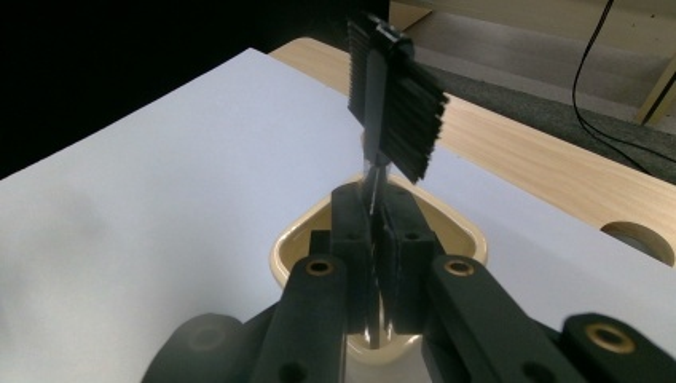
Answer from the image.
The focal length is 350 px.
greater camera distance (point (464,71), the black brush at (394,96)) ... Point (464,71)
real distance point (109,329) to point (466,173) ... 33cm
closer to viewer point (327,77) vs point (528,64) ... Point (327,77)
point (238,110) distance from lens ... 45cm
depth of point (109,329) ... 28cm
